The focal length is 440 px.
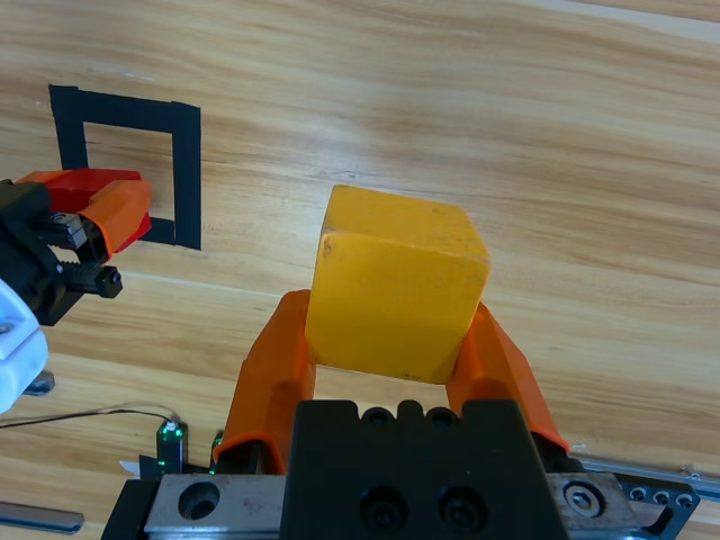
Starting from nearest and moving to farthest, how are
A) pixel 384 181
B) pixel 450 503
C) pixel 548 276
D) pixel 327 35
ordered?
pixel 450 503
pixel 327 35
pixel 384 181
pixel 548 276

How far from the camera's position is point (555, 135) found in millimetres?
281

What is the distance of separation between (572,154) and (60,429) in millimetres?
502

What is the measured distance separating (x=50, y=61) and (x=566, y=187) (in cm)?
34.8

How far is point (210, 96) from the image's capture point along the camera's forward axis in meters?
0.285

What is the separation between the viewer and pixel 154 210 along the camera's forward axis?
321mm

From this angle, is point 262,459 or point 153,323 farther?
point 153,323

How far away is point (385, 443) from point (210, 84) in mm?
277

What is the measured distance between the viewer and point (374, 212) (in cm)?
12.0

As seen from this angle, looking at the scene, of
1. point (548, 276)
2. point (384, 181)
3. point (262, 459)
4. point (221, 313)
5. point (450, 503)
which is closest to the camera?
point (450, 503)

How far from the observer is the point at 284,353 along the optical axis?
4.36 inches

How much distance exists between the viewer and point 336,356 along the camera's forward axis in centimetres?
12.2

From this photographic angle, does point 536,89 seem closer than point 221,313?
Yes

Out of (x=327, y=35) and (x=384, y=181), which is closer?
(x=327, y=35)

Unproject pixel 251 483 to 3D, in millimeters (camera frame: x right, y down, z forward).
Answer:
(-19, 35, 76)

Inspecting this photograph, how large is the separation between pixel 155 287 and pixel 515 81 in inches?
11.74

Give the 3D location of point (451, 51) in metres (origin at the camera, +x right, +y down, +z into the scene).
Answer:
(0.056, -0.138, 0.264)

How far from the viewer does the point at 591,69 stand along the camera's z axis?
0.263 m

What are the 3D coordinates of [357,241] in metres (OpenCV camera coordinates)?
(-0.001, -0.009, 0.106)

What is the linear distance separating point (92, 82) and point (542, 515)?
342 millimetres

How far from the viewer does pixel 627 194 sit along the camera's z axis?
293mm

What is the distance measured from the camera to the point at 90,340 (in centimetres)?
37.4

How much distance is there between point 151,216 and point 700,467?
1.676 ft
